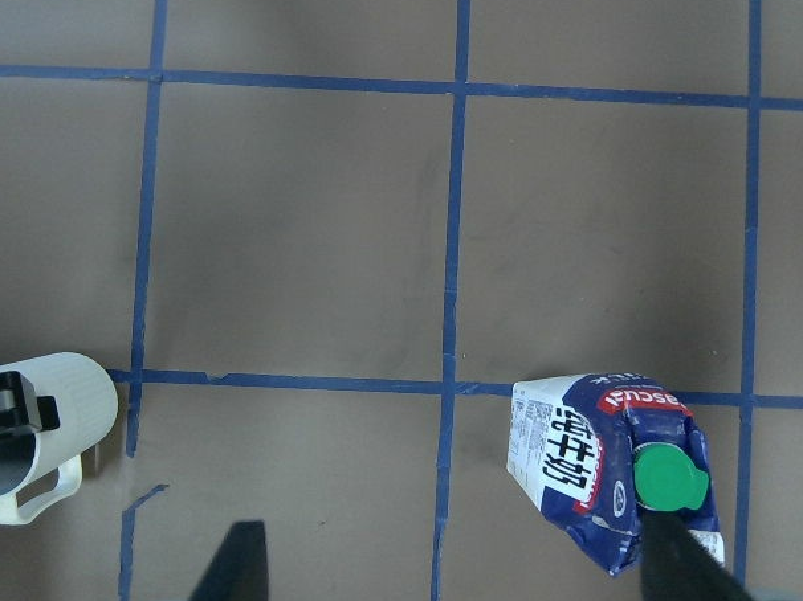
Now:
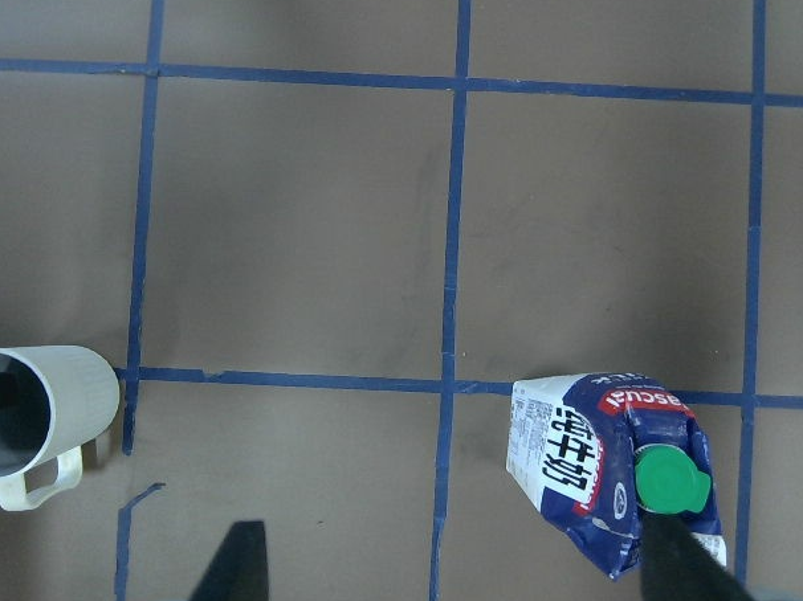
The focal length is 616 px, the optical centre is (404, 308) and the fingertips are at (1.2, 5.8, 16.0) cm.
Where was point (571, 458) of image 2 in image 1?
[571, 457]
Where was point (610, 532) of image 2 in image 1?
[609, 530]
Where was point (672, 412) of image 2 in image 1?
[670, 411]
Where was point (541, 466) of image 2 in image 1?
[541, 466]
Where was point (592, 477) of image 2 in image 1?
[592, 476]
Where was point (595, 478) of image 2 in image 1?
[595, 477]
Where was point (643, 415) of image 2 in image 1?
[641, 414]
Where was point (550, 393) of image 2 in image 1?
[550, 394]
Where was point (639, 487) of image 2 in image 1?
[638, 485]
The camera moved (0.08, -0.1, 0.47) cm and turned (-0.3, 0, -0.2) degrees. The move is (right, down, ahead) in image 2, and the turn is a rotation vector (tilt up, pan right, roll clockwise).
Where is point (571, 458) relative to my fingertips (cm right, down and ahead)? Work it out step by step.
Same point in image 1: (571, 457)
Lens distortion: small
With the camera's turn undone = (571, 457) rotated by (0.3, 0, 0.2) degrees = (570, 454)
Shift in y = 454 − 458 = -4 px, too small to triangulate
Estimated depth ≈ 33.2 cm
Right of the camera = (x − centre x) × depth / focal length = (571 − 404) × 33.2 / 616 = 9.0 cm
Down from the camera = (y − centre y) × depth / focal length = (458 − 308) × 33.2 / 616 = 8.1 cm
Offset = (right, down, depth) − fingertips = (9.0, 8.1, 33.2) − (1.2, 5.8, 16.0) = (7.8, 2.3, 17.2) cm
Would closing now pinch that exact spot? no
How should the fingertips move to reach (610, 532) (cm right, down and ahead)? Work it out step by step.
Same point in image 1: (609, 530)
Lens distortion: small
With the camera's turn undone = (609, 530) rotated by (0.3, 0, 0.2) degrees = (608, 527)
Shift in y = 527 − 532 = -5 px, too small to triangulate
Estimated depth ≈ 29.2 cm
Right of the camera = (x − centre x) × depth / focal length = (610 − 404) × 29.2 / 616 = 9.8 cm
Down from the camera = (y − centre y) × depth / focal length = (532 − 308) × 29.2 / 616 = 10.6 cm
Offset = (right, down, depth) − fingertips = (9.8, 10.6, 29.2) − (1.2, 5.8, 16.0) = (8.6, 4.8, 13.2) cm
Would closing now pinch that exact spot? no
